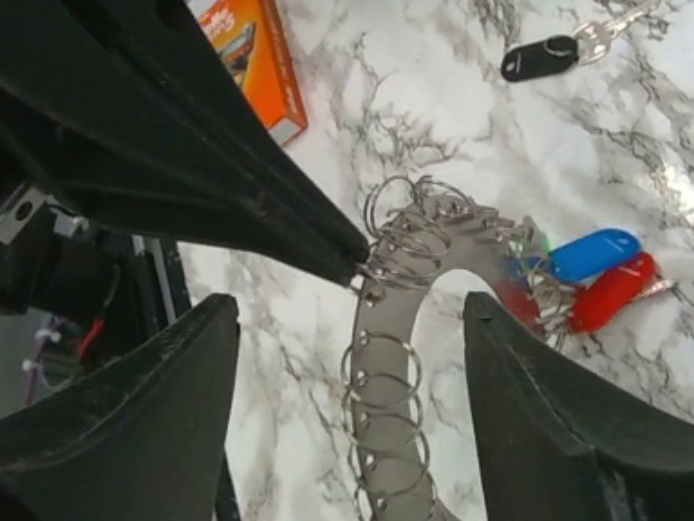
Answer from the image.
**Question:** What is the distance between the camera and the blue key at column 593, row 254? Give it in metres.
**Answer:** 0.312 m

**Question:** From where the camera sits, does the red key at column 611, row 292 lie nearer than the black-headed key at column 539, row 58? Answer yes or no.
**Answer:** Yes

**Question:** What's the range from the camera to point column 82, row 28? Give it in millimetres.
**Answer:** 142 mm

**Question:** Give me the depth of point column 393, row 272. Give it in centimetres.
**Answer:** 20.1 cm

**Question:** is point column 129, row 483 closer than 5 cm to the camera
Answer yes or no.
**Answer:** No

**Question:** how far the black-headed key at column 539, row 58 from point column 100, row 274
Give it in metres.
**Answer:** 0.382 m

